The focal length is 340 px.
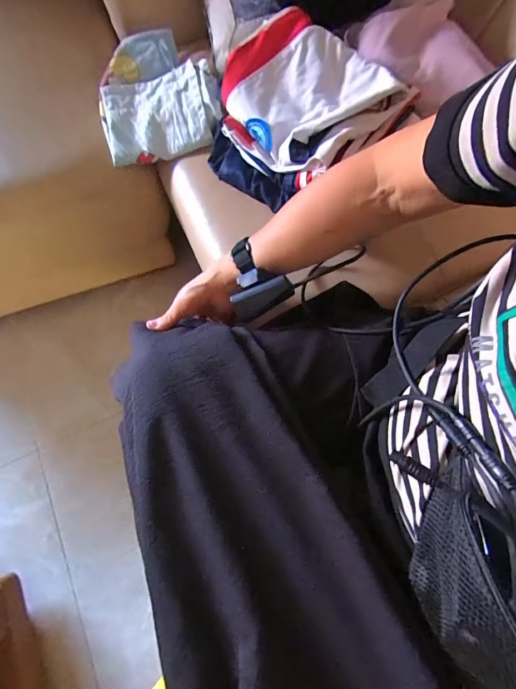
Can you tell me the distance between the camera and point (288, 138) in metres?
0.411

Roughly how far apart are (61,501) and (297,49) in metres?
0.938

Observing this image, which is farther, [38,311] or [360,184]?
[38,311]

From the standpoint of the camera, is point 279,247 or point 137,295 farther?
point 137,295

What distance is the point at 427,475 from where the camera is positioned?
227 mm

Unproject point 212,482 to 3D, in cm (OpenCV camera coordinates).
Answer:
(-4.4, 13.3, 32.7)

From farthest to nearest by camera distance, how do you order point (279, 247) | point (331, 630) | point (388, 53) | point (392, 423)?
point (388, 53), point (279, 247), point (392, 423), point (331, 630)

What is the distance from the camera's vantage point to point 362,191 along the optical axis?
0.315 metres

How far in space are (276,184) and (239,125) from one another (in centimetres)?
8.5

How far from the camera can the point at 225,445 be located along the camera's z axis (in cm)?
33.7

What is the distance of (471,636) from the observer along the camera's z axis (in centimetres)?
24.0

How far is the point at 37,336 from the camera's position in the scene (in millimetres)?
858

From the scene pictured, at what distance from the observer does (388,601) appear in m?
0.288

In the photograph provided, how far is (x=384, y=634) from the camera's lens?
11.01 inches

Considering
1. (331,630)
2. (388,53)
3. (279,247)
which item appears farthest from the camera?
(388,53)

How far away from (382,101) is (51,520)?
0.971 m

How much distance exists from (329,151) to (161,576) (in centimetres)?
46.4

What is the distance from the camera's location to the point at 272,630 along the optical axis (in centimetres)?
28.1

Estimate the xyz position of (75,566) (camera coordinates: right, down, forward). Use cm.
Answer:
(-38.7, 47.0, 72.1)

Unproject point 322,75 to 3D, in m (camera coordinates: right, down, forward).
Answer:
(0.080, -0.336, 0.425)

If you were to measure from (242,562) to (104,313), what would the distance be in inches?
29.38

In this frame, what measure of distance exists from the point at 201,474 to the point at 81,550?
0.610 meters

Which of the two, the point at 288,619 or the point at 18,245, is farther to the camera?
the point at 18,245
